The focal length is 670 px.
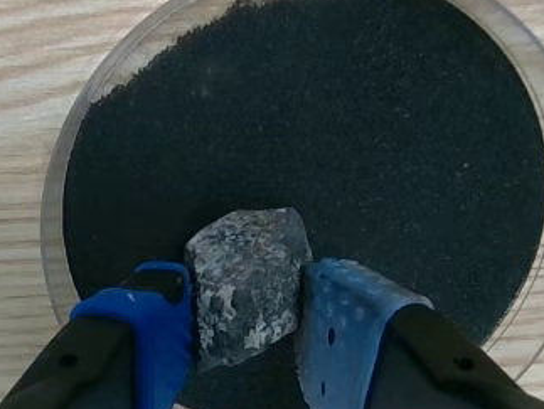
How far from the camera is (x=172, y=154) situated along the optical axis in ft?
0.369

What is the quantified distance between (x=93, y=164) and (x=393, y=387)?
63mm

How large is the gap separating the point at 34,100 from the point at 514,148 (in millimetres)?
80

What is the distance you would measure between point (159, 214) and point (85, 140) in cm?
1.8

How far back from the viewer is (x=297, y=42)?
110 millimetres

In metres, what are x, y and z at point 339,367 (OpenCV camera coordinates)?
(0.013, 0.031, 0.126)

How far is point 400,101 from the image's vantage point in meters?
0.115

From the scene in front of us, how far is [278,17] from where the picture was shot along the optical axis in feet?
0.357

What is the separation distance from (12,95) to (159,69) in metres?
0.024

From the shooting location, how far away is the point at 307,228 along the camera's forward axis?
0.123m

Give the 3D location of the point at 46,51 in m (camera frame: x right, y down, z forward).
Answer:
(-0.036, -0.025, 0.106)

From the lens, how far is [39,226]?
114 millimetres

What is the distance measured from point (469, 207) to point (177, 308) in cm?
5.6

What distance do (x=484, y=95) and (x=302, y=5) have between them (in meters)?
0.033

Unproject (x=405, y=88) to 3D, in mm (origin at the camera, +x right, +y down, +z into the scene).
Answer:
(21, -18, 114)

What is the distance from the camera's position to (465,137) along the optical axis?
0.117m

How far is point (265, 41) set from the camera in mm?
109

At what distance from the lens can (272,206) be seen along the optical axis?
120 millimetres
